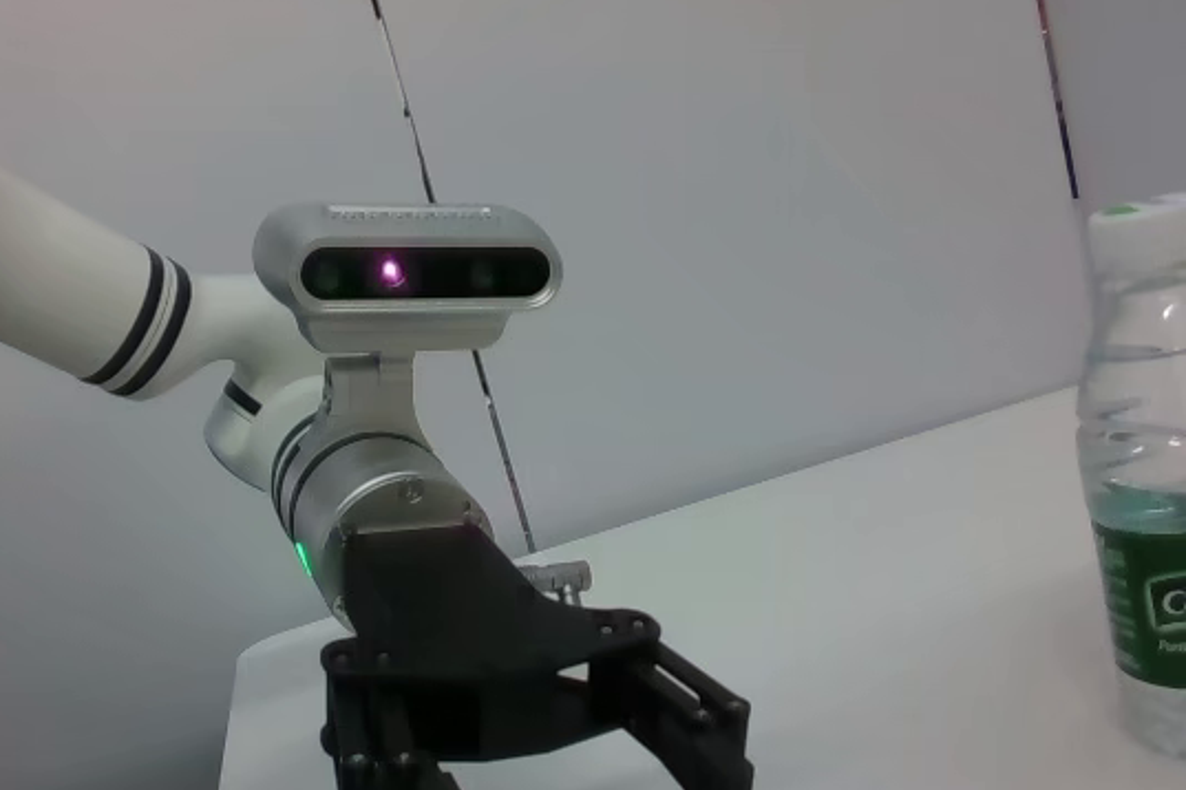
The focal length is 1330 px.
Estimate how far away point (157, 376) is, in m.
0.531
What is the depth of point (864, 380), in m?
0.890
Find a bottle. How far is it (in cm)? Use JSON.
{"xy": [1134, 376], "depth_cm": 41.1}
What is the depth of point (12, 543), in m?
0.828
